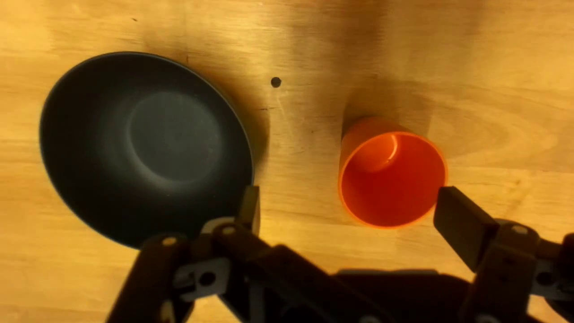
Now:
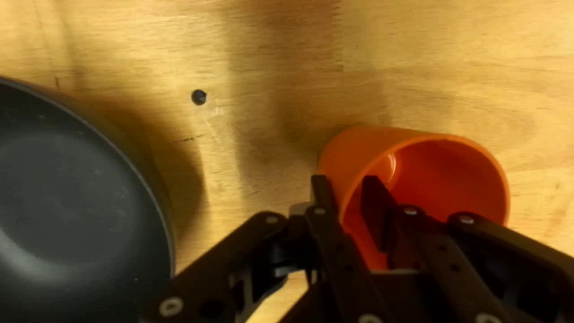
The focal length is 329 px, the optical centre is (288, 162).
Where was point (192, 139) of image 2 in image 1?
[266, 109]
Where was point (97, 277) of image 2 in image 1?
[188, 190]
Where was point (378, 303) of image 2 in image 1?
on the gripper
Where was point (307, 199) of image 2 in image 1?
[336, 162]
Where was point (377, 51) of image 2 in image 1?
[403, 68]
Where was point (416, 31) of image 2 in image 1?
[432, 58]
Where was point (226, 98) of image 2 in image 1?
[294, 85]
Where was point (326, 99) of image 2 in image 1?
[361, 96]
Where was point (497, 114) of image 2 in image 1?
[481, 124]
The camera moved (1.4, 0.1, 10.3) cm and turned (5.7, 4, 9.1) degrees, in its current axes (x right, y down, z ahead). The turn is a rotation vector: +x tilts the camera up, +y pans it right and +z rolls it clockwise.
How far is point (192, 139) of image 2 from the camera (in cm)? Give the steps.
In image 1: (266, 109)
Lens distortion: small
With the camera's turn undone = (266, 109) rotated by (-5.7, -4, -9.1) degrees = (238, 148)
Parallax in x = 238 - 192 = 46 px
Pixels from centre = 238 - 288 = -50 px
Depth = (focal length * move right - pixels from centre * move ahead) / parallax = (329 * 1.4 - (-50) * 10.3) / 46 = (460.6 - (-515)) / 46 = 975.6 / 46 = 21.2 cm
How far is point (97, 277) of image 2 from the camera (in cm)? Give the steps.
In image 1: (188, 190)
Lens distortion: small
With the camera's turn undone = (188, 190) rotated by (-5.7, -4, -9.1) degrees = (169, 242)
Parallax in x = 169 - 97 = 72 px
Pixels from centre = 169 - 288 = -119 px
Depth = (focal length * move right - pixels from centre * move ahead) / parallax = (329 * 1.4 - (-119) * 10.3) / 72 = (460.6 - (-1225.7)) / 72 = 1686.3 / 72 = 23.4 cm
